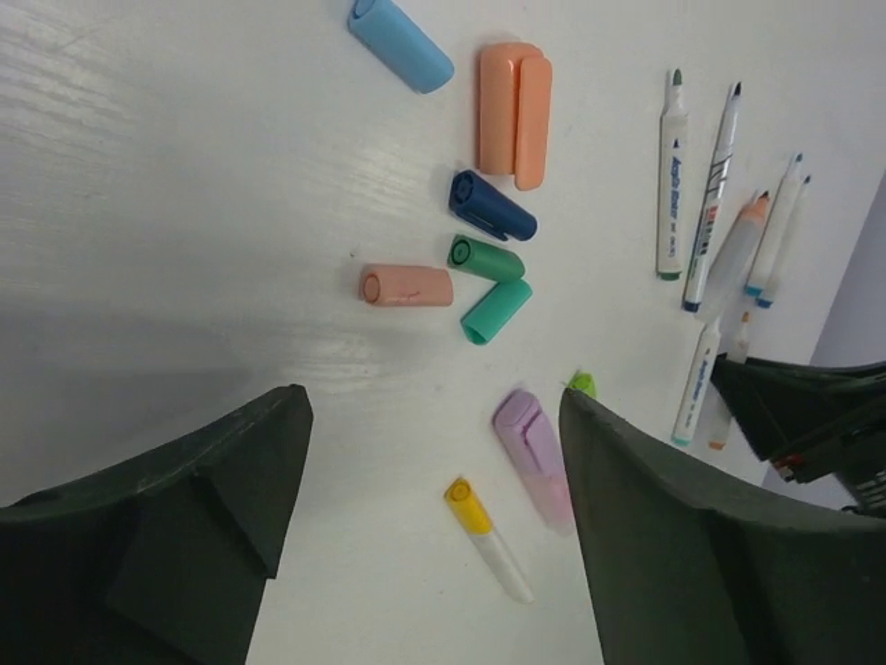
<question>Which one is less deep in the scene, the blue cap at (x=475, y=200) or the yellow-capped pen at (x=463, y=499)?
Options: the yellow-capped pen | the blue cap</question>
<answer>the blue cap</answer>
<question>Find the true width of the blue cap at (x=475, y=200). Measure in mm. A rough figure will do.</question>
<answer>14 millimeters</answer>
